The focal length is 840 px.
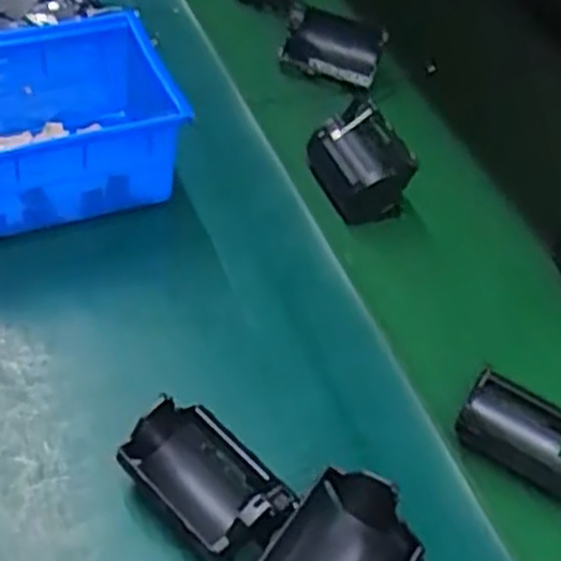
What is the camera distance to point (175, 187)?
0.506m

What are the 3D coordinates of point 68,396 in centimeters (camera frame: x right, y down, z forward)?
(-10.5, 5.7, 40.7)

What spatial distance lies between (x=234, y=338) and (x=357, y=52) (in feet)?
0.935

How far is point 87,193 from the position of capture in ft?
1.536

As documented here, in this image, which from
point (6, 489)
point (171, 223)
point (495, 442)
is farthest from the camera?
point (171, 223)

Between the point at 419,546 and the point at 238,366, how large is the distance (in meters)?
0.127

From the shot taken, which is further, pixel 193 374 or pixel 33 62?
pixel 33 62

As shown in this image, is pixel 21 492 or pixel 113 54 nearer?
pixel 21 492

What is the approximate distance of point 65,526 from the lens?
14.32 inches

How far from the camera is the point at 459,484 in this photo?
40.1 centimetres

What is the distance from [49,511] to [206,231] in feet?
0.619

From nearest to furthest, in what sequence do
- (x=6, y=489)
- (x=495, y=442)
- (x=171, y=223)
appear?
(x=6, y=489) → (x=495, y=442) → (x=171, y=223)

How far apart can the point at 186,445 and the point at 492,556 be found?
0.145 metres

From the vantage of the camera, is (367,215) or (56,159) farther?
(367,215)

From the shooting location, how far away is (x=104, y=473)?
0.382 meters

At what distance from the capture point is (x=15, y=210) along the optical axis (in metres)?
0.454

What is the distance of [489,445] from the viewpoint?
0.411 meters

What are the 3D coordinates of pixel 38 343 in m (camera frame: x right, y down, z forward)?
(-0.125, 0.033, 0.424)

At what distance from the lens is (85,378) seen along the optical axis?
1.363 feet

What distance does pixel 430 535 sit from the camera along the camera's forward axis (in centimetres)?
37.9

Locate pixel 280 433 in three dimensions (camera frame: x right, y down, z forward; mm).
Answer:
(0, 75, 414)

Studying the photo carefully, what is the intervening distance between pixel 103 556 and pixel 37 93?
292 millimetres

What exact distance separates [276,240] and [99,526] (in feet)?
0.619
